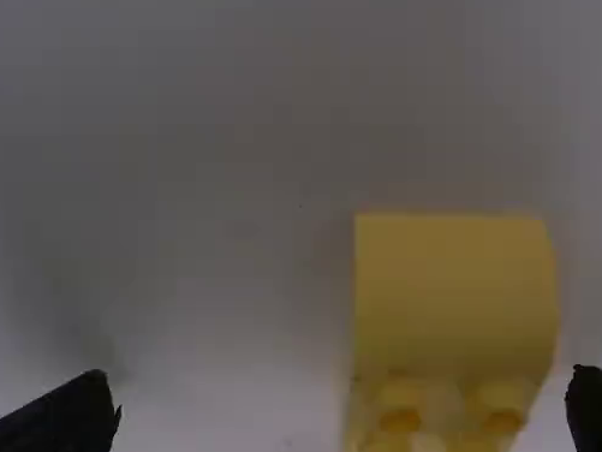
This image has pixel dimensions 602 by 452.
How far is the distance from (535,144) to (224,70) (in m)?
0.05

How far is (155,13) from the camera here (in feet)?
0.21

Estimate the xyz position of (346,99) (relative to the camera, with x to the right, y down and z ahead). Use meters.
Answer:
(0.007, -0.019, 0.070)

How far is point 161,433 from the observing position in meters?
0.12

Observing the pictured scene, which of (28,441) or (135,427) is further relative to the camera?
(135,427)

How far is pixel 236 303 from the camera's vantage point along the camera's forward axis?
96mm

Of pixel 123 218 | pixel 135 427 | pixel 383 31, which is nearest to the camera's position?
pixel 383 31

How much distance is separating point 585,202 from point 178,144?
0.07m

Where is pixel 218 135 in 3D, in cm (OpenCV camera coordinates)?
(-1.3, -1.4, 7.5)

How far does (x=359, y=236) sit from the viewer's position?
81mm

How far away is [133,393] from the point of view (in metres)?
0.12

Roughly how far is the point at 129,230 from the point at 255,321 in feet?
0.10

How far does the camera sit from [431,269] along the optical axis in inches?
3.08

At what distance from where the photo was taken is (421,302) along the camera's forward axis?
77mm

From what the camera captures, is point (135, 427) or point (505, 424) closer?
point (505, 424)

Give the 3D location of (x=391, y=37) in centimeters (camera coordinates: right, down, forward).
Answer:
(1.3, -2.6, 6.5)

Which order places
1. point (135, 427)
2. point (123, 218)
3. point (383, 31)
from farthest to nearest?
point (135, 427)
point (123, 218)
point (383, 31)

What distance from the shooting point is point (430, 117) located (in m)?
0.07

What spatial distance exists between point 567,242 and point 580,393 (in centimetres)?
3.0

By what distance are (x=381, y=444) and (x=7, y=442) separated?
0.06m

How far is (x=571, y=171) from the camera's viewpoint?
75mm

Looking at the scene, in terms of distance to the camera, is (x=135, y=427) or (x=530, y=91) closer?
(x=530, y=91)

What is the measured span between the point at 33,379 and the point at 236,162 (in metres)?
0.08
